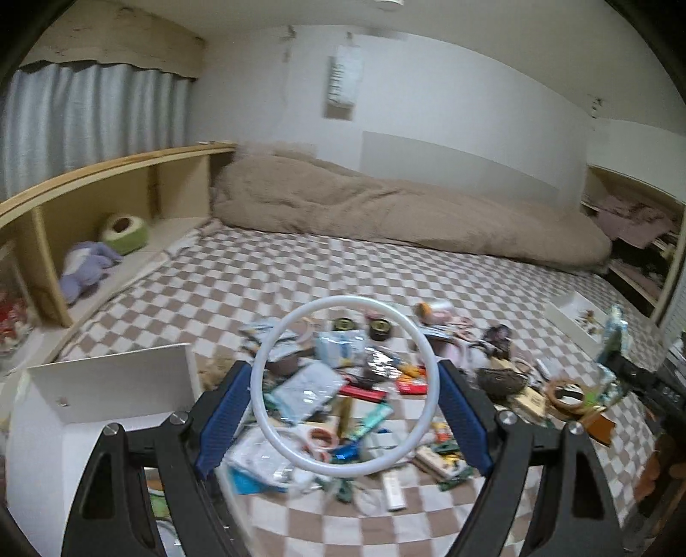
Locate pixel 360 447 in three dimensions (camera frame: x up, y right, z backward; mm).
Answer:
(-183, 25, -278)

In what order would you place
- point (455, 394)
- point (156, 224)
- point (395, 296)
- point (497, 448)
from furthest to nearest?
point (156, 224) > point (395, 296) > point (455, 394) > point (497, 448)

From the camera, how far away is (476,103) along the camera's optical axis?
0.885m

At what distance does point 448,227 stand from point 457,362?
0.644 m

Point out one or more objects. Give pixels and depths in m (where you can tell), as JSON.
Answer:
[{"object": "thin white ring", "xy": [343, 473]}, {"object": "wooden shelf", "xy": [107, 206]}, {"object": "littered checkered bedspread", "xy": [215, 300], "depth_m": 0.528}, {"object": "beige duvet", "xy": [386, 210], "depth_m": 0.930}, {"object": "open white box", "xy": [107, 385]}]

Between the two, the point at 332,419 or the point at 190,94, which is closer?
the point at 332,419

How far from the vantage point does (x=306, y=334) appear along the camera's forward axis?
463 millimetres

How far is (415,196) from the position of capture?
973mm

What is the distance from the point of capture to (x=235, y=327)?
0.475 metres

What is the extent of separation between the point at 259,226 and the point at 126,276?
1.620 ft

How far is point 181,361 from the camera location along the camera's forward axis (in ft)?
0.846

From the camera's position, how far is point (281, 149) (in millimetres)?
934

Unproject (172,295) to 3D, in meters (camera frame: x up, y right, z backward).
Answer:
(-0.003, -0.374, -0.504)

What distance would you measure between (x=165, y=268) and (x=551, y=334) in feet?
3.447

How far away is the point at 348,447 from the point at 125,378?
0.960ft

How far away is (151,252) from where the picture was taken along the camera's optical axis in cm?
60.5

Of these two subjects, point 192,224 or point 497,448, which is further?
point 192,224

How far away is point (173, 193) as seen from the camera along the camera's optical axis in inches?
32.84
